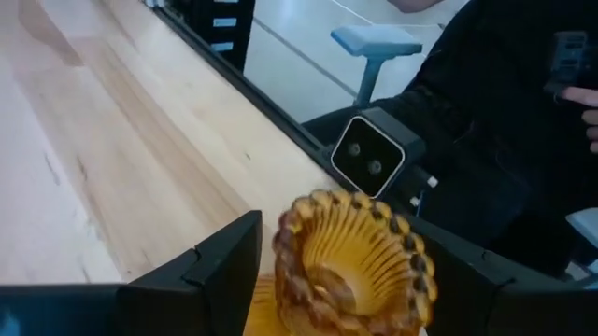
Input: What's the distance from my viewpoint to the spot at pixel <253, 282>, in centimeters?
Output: The spot at pixel <253, 282> sits about 9.3 cm away.
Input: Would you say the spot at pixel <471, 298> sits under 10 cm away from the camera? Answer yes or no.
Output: yes
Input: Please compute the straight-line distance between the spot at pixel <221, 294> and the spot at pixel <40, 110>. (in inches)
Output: Straight line: 8.0 in.
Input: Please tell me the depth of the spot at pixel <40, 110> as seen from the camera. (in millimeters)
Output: Somewhere near 191 mm.
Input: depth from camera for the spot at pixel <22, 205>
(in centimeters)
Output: The depth is 14.6 cm.
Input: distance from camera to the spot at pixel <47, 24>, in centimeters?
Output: 25.9 cm or so.
